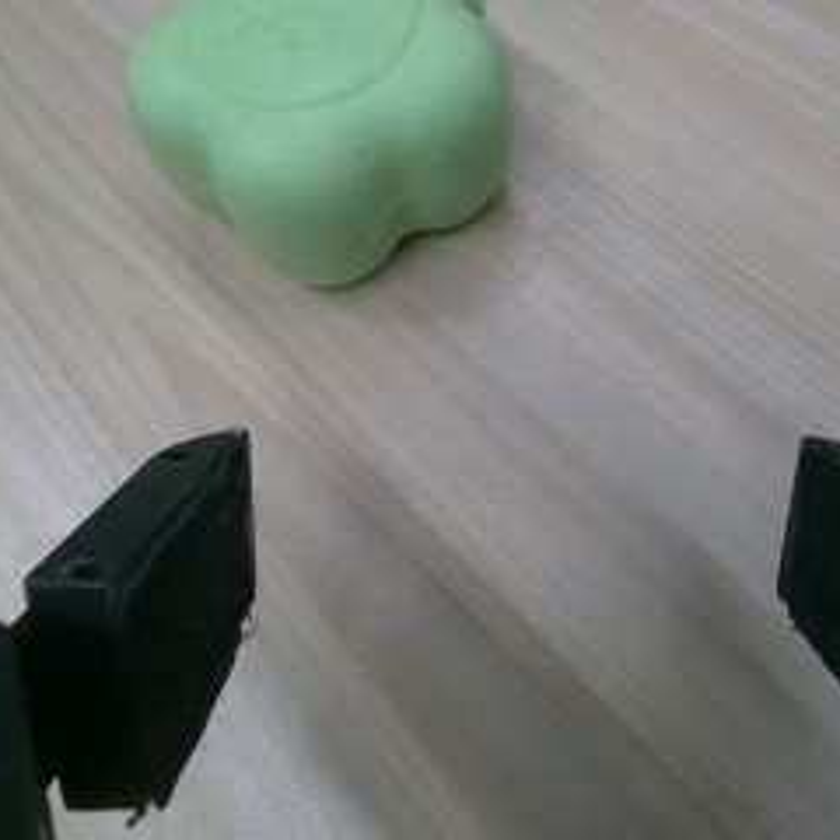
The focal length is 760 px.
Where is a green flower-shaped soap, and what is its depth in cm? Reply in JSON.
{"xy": [323, 106], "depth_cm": 11.4}
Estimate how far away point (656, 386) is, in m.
0.133
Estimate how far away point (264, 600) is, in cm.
12.8
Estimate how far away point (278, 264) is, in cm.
13.2
